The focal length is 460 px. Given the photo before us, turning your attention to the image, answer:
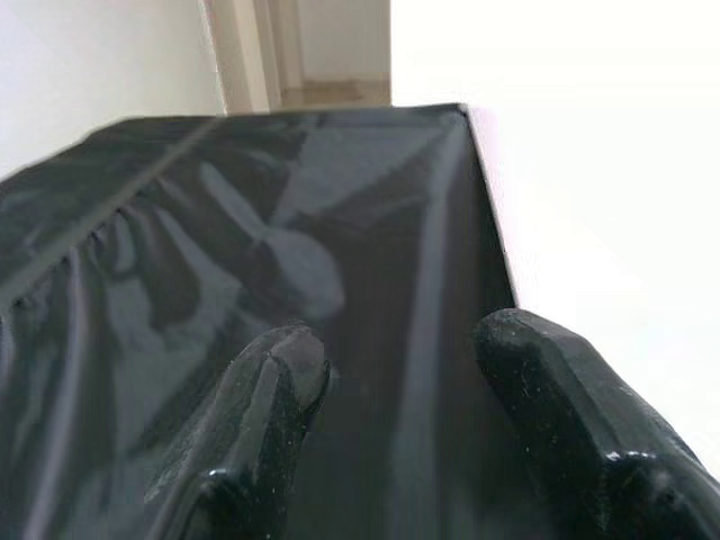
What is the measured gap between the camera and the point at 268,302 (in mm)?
264

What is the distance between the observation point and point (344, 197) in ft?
1.216

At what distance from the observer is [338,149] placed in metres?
0.456

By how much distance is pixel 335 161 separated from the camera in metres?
0.432

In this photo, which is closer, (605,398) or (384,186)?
(605,398)

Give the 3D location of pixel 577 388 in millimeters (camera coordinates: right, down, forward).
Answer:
(31, 17, 66)

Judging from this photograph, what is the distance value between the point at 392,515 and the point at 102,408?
0.457ft

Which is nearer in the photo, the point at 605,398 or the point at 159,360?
the point at 605,398

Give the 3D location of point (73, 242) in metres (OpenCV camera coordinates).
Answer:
(-0.212, -0.020, 0.330)

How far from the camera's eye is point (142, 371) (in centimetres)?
22.3

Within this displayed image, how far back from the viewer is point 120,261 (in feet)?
0.998

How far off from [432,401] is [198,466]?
6.27 inches

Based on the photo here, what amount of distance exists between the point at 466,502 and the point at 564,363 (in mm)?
120

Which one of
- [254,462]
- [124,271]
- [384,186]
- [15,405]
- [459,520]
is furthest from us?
[384,186]

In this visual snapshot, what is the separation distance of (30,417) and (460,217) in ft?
0.922

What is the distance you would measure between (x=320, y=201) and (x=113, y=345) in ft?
0.609

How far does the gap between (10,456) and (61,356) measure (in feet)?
0.183

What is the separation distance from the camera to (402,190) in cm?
37.6

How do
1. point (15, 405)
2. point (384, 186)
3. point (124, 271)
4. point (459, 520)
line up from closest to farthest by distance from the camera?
point (459, 520) < point (15, 405) < point (124, 271) < point (384, 186)

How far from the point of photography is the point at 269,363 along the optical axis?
0.075 m

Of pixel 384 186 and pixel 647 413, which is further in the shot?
pixel 384 186

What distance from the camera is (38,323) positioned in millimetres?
260

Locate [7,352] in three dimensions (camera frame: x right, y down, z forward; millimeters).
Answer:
(-192, 45, 243)
